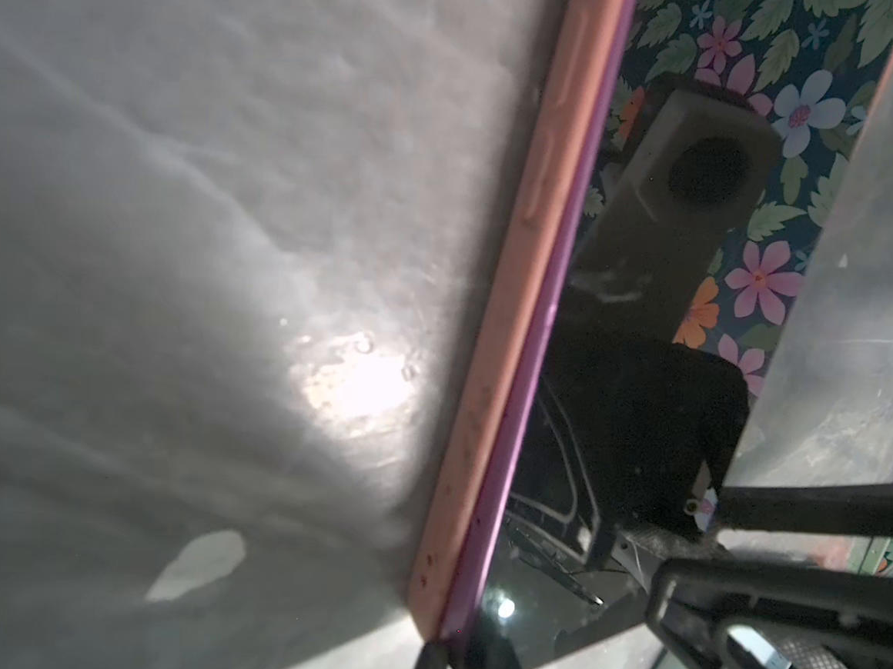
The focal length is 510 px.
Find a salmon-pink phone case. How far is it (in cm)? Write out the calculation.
Pixel: (476, 470)
Endpoints: (499, 262), (563, 279)
Size in the image = √((563 - 499)² + (279 - 262)²) = 66 px
Physical size ≈ 1.1 cm
Distance = focal length × physical size / size in the image = 510 × 1.1 / 66 = 8.5 cm
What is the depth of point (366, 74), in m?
0.061
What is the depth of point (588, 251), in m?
0.091
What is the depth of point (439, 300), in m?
0.080
